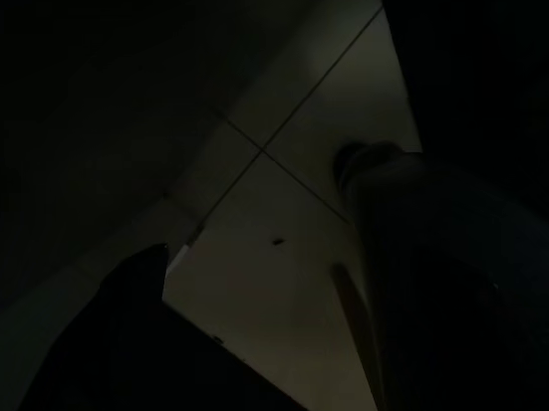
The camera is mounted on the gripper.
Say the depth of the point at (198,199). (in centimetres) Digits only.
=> 63.2
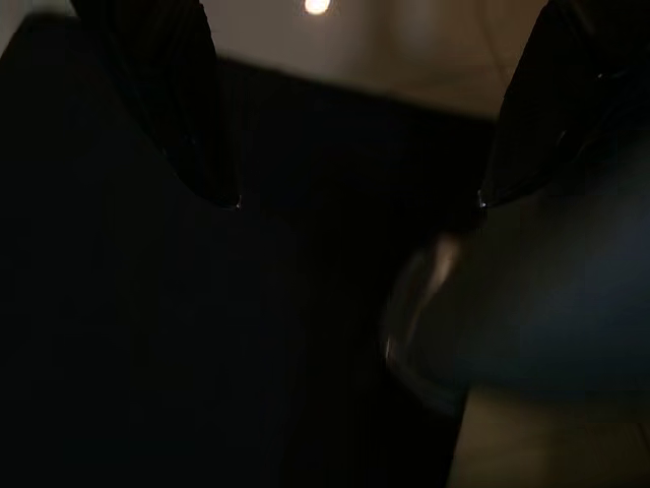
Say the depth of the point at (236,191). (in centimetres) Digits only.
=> 10.5
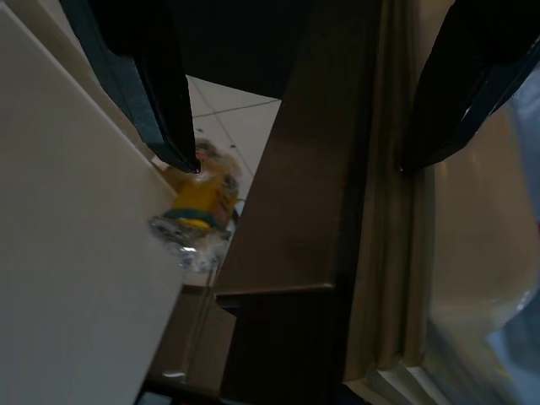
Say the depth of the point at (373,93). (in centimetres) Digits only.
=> 12.0
